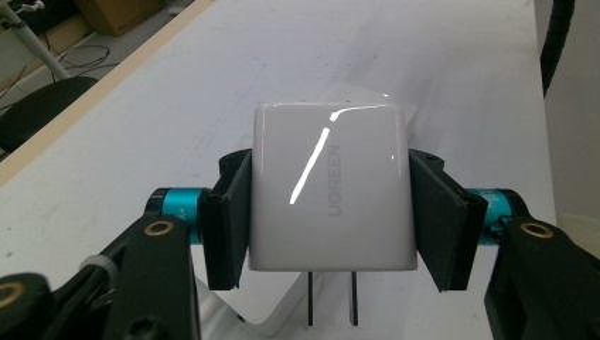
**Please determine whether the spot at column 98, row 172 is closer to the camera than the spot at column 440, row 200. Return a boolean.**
False

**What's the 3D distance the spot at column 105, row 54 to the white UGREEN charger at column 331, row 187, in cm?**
About 260.1 cm, straight-line.

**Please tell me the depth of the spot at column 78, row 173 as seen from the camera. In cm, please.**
That's 32.4 cm.

